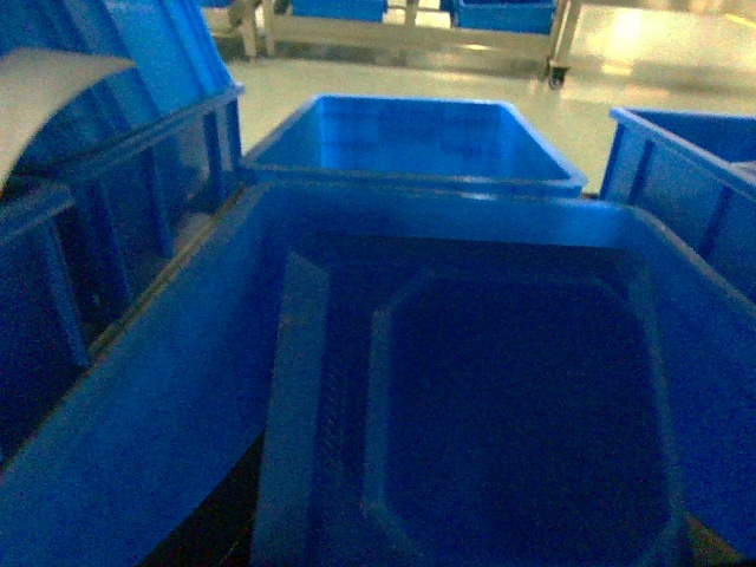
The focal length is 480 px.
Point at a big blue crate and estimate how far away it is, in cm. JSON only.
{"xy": [470, 147], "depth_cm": 78.9}
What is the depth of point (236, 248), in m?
0.32
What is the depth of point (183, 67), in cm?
61.4
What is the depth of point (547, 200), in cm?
40.7
